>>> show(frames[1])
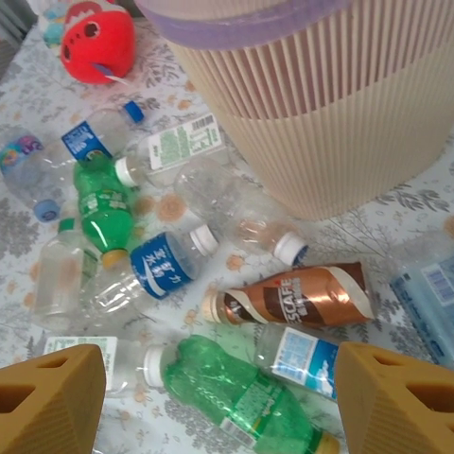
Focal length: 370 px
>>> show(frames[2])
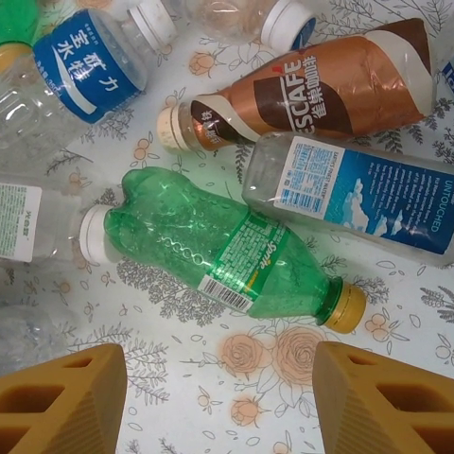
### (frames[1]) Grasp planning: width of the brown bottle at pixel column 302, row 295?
46mm

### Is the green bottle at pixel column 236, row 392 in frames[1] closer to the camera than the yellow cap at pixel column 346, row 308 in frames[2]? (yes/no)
No

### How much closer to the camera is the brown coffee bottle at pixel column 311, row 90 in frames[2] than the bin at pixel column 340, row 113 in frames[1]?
31mm

